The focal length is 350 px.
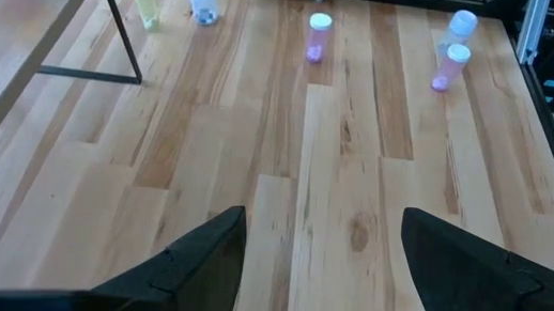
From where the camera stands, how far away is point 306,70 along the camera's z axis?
463 millimetres

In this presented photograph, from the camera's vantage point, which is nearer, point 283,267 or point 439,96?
point 283,267

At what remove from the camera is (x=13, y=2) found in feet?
0.915

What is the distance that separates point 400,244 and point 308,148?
0.144 metres

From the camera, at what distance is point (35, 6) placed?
279mm

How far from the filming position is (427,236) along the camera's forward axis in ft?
0.283

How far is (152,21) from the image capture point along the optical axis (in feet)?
1.601

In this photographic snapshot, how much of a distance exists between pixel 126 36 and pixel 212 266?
0.378 m

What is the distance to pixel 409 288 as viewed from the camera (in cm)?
31.8

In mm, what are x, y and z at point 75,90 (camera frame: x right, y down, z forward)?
(-239, -77, 427)

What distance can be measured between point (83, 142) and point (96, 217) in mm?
93

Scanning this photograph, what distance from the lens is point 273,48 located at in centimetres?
48.3

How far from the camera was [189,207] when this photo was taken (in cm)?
35.2

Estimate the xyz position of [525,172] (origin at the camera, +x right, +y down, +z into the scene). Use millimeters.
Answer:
(298, 20, 392)

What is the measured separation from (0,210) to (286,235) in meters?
0.274

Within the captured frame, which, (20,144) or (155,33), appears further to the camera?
(155,33)

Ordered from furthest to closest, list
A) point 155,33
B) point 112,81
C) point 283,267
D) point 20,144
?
1. point 155,33
2. point 112,81
3. point 20,144
4. point 283,267

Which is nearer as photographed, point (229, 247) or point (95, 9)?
point (229, 247)

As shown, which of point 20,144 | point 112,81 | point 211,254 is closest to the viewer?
point 211,254

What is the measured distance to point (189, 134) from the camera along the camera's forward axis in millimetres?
400

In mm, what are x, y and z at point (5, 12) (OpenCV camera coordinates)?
(-201, -107, 273)

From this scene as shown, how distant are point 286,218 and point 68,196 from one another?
0.711 feet

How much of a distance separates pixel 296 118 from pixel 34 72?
0.837 feet
